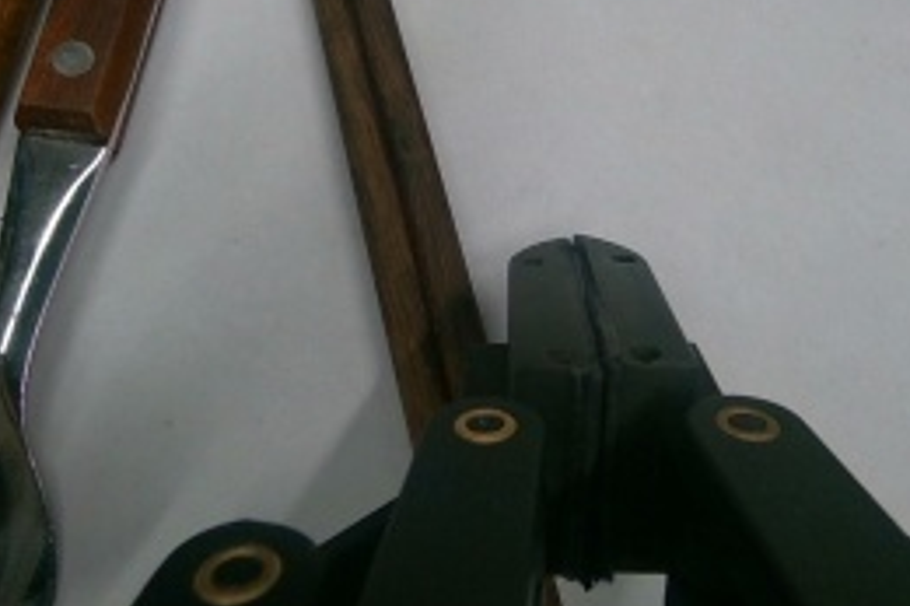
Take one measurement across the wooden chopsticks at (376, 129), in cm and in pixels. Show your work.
Physical size ≈ 1.2 cm
Opposite edges: (345, 137), (420, 120)
Size in pixels = sqrt((420 - 345)^2 + (137 - 120)^2) = 77 px
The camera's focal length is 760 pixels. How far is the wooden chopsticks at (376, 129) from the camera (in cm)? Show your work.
Distance from the camera = focal length * physical size / size in pixels = 760 * 1.2 / 77 = 11.8 cm
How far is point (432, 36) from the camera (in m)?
0.130
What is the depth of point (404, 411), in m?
0.107
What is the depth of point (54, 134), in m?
0.108
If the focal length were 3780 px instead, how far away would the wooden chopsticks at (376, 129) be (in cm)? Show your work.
Distance from the camera = focal length * physical size / size in pixels = 3780 * 1.2 / 77 = 58.9 cm
